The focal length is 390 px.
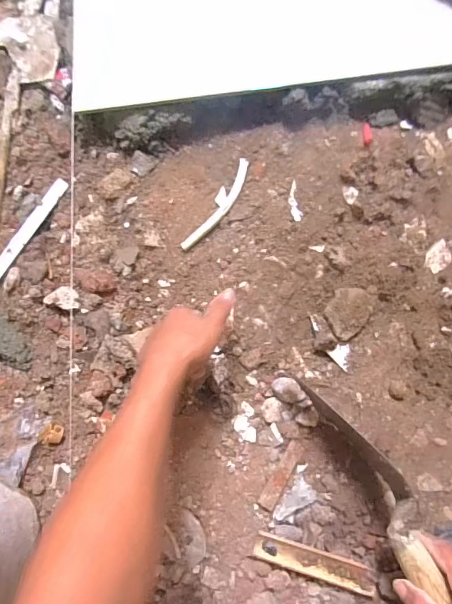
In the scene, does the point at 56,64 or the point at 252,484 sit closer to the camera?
the point at 252,484

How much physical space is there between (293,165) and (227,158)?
0.09 metres

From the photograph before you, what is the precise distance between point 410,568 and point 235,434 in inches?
8.62

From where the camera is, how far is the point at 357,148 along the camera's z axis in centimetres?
50.3

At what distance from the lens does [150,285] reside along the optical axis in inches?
21.08

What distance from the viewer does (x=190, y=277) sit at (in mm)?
519

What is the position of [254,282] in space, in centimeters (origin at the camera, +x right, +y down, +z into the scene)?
(3.6, -2.5, 49.9)

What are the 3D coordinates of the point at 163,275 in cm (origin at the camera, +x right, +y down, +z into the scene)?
(-8.5, -3.6, 53.1)

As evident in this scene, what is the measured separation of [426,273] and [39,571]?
480mm

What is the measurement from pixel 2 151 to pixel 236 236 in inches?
14.97

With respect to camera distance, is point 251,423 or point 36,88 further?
point 36,88

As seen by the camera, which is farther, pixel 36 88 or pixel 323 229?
pixel 36 88

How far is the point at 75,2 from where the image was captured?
54.4 cm

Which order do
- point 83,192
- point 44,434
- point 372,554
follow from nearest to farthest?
point 372,554 < point 44,434 < point 83,192

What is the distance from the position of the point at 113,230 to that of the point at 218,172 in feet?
0.55

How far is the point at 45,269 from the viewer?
528 millimetres

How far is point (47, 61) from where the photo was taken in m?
0.57

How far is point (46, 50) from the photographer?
0.57m

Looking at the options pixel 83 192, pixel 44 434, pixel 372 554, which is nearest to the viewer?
pixel 372 554

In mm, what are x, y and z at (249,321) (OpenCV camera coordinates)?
(30, 25, 496)

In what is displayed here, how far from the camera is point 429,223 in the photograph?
49.0 cm

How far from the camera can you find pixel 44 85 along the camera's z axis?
22.66 inches

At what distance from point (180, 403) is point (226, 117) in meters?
0.39
